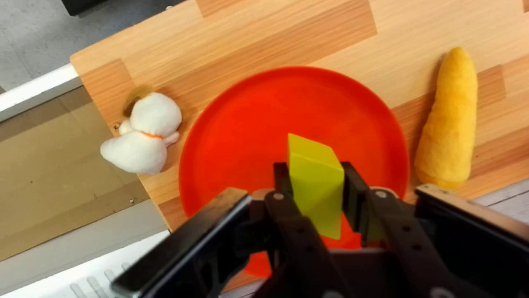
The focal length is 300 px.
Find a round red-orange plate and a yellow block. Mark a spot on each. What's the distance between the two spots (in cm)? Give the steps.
Round red-orange plate: at (248, 123), depth ≈ 24.7 cm
Yellow block: at (315, 186), depth ≈ 15.2 cm
Gap across the image ≈ 5.5 cm
Depth gap = 24.7 − 15.2 = 9.5 cm
Straight-line distance = √(gap across the image² + depth gap²) = √(5.5² + 9.5²) = 11.0 cm
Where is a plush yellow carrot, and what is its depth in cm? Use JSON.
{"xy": [448, 120], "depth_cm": 22.7}
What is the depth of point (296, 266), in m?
0.081
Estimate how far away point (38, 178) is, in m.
0.351
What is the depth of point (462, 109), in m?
0.224
